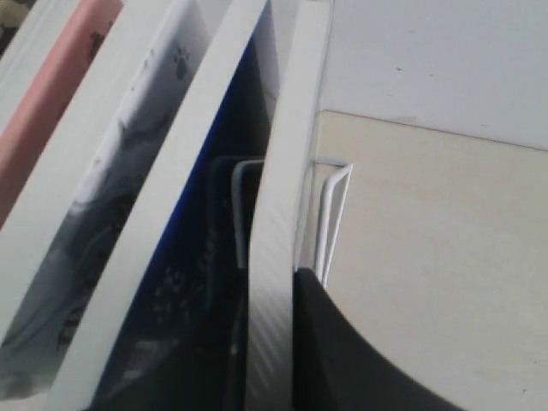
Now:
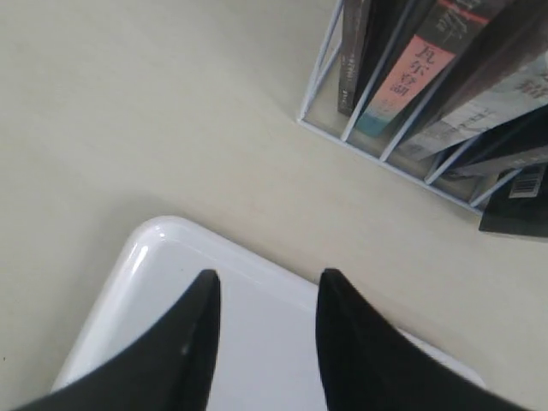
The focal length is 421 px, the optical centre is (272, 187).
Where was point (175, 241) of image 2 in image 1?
out of view
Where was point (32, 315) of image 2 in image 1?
out of view
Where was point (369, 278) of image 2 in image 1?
out of view
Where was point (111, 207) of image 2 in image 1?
out of view
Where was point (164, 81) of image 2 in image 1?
out of view
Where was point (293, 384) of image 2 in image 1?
out of view
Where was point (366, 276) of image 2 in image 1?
out of view
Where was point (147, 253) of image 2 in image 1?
out of view
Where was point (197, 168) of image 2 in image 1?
out of view
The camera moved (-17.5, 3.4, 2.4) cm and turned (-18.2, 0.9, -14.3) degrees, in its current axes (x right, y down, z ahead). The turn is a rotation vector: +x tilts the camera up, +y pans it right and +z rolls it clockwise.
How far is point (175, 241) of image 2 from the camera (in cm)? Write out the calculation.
In image 1: out of view, so can't triangulate
Depth ≈ 29.7 cm
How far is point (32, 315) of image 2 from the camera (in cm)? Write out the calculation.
In image 1: out of view, so can't triangulate
Depth ≈ 30.0 cm
